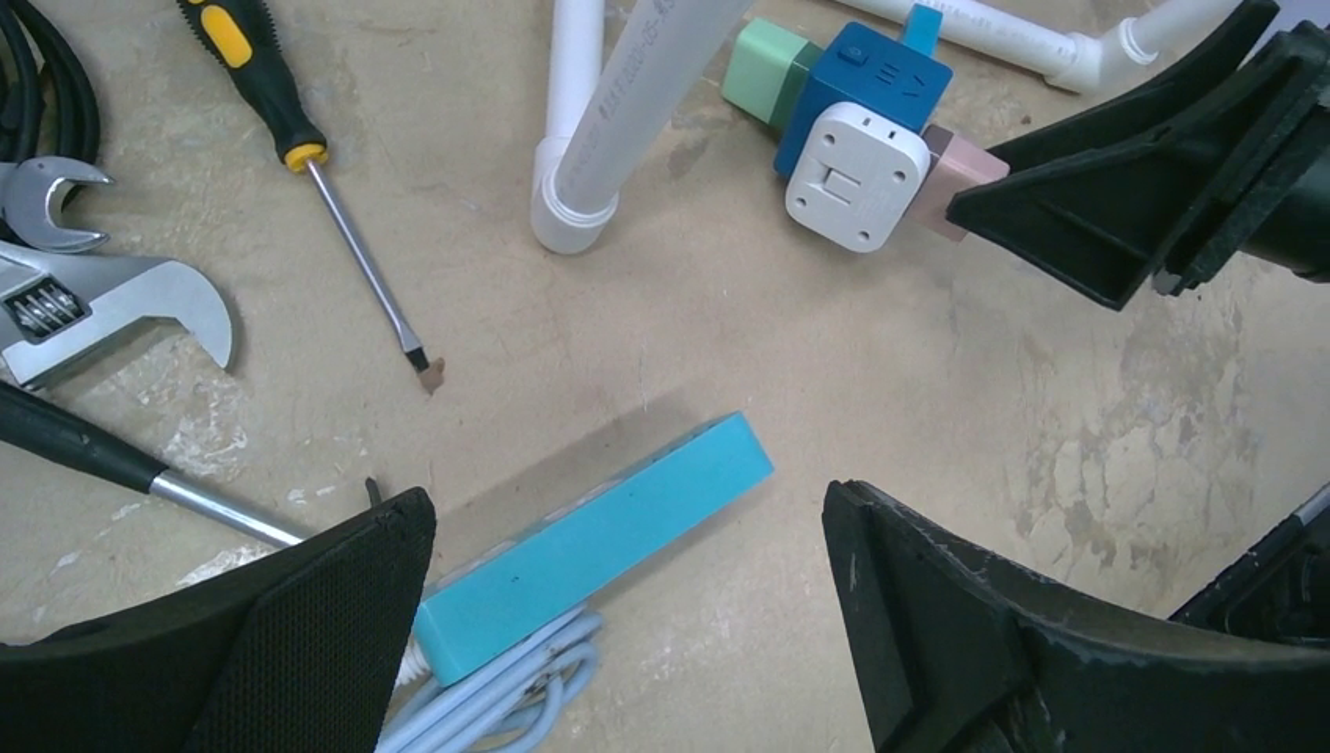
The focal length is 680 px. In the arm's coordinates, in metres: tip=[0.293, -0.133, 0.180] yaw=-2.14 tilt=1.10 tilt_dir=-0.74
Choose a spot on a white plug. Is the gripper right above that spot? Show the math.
White plug: at (861, 171)
Going straight down, the gripper lands at: (538, 514)
Offset right in the image ≈ 0.131 m
Offset up in the image ≈ 0.156 m
Image right, in the arm's axes = (cos(yaw), sin(yaw)) = (cos(-2.14), sin(-2.14)) = (-0.539, -0.842)
Image up, in the arm's axes = (-sin(yaw), cos(yaw)) = (0.842, -0.539)
Move = offset right · image right + offset up · image up = 0.131 · (-0.539, -0.842) + 0.156 · (0.842, -0.539) = (0.061, -0.194) m
Goal = tip + move = (0.293, -0.133) + (0.061, -0.194) = (0.354, -0.327) m
Length of the move = √(0.061² + (-0.194)²) = 0.203 m
Lined up (within 0.02 m)? 0.203 ≥ 0.02, so no
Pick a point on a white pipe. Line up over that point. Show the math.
White pipe: at (639, 82)
Going straight down, the gripper lands at: (538, 514)
Offset right in the image ≈ 0.003 m
Offset up in the image ≈ 0.120 m
Image right, in the arm's axes = (cos(yaw), sin(yaw)) = (cos(-2.14), sin(-2.14)) = (-0.539, -0.842)
Image up, in the arm's axes = (-sin(yaw), cos(yaw)) = (0.842, -0.539)
Move = offset right · image right + offset up · image up = 0.003 · (-0.539, -0.842) + 0.120 · (0.842, -0.539) = (0.099, -0.067) m
Goal = tip + move = (0.293, -0.133) + (0.099, -0.067) = (0.392, -0.200) m
Length of the move = √(0.099² + (-0.067)²) = 0.120 m
Lined up to begin with (within 0.02 m)? 0.120 ≥ 0.02, so no
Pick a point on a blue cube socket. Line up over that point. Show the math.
Blue cube socket: at (871, 71)
Going straight down, the gripper lands at: (538, 514)
Offset right in the image ≈ 0.134 m
Offset up in the image ≈ 0.206 m
Image right, in the arm's axes = (cos(yaw), sin(yaw)) = (cos(-2.14), sin(-2.14)) = (-0.539, -0.842)
Image up, in the arm's axes = (-sin(yaw), cos(yaw)) = (0.842, -0.539)
Move = offset right · image right + offset up · image up = 0.134 · (-0.539, -0.842) + 0.206 · (0.842, -0.539) = (0.101, -0.224) m
Goal = tip + move = (0.293, -0.133) + (0.101, -0.224) = (0.394, -0.357) m
Length of the move = √(0.101² + (-0.224)²) = 0.246 m
Lined up to begin with (within 0.02 m)? 0.246 ≥ 0.02, so no
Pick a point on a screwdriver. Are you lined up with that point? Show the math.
Screwdriver: at (270, 82)
Going straight down, the gripper lands at: (538, 514)
Offset right in the image ≈ -0.121 m
Offset up in the image ≈ 0.171 m
Image right, in the arm's axes = (cos(yaw), sin(yaw)) = (cos(-2.14), sin(-2.14)) = (-0.539, -0.842)
Image up, in the arm's axes = (-sin(yaw), cos(yaw)) = (0.842, -0.539)
Move = offset right · image right + offset up · image up = -0.121 · (-0.539, -0.842) + 0.171 · (0.842, -0.539) = (0.209, 0.010) m
Goal = tip + move = (0.293, -0.133) + (0.209, 0.010) = (0.502, -0.123) m
Length of the move = √(0.209² + 0.010²) = 0.209 m
Lined up (within 0.02 m)? 0.209 ≥ 0.02, so no
